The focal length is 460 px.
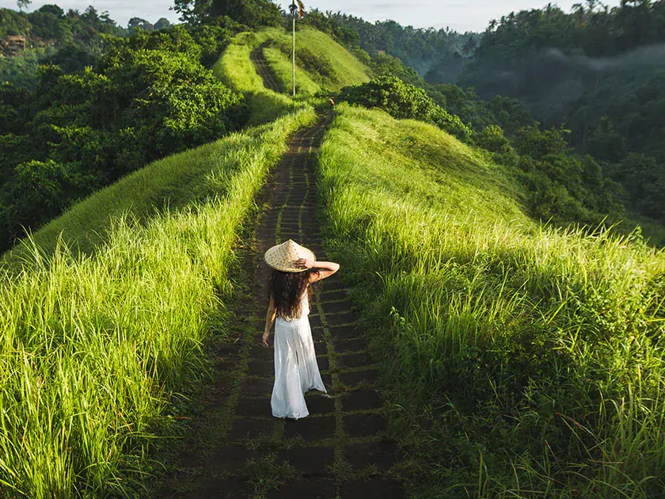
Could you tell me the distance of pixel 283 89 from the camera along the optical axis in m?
34.5

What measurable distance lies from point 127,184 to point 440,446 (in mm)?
13494

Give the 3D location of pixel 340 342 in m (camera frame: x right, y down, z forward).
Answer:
(0.07, 1.01, 5.08)

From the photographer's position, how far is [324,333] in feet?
17.4

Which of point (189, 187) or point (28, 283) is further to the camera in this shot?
point (189, 187)

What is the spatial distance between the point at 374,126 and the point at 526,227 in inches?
381

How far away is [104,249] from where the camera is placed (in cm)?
619

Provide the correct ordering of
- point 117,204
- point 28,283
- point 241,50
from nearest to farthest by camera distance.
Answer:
1. point 28,283
2. point 117,204
3. point 241,50

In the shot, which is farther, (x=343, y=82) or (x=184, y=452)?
(x=343, y=82)

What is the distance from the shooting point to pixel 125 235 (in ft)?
20.1

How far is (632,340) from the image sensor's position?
11.9 feet

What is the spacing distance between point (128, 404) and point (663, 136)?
210ft

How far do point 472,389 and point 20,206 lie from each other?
17.9 meters

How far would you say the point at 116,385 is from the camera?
10.7 feet

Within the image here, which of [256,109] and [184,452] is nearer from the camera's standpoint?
[184,452]

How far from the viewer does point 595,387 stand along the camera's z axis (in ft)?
10.5

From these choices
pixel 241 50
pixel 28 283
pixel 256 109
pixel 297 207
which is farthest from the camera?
pixel 241 50

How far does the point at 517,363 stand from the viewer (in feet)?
11.7

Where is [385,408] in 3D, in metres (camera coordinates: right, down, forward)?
(0.43, 1.30, 3.88)

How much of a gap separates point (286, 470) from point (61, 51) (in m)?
60.8

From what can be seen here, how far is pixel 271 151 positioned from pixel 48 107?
2314 centimetres

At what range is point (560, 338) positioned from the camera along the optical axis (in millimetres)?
3563

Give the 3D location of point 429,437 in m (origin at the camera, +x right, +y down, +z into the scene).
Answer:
(0.68, 1.34, 3.39)
